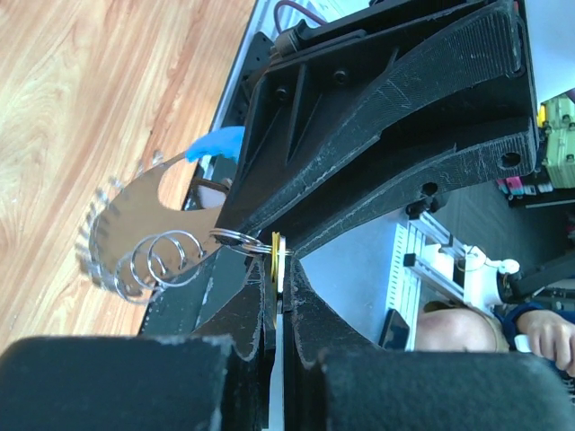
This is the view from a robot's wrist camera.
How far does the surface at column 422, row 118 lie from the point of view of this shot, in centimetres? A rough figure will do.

15 centimetres.

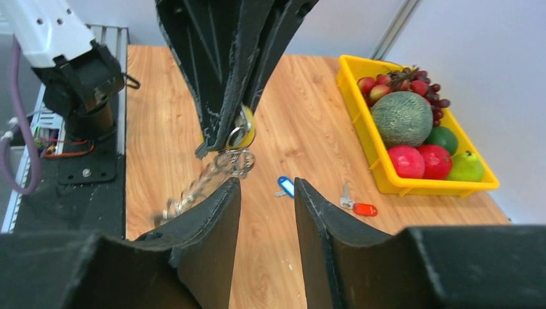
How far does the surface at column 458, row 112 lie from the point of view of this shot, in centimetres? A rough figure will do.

67 centimetres.

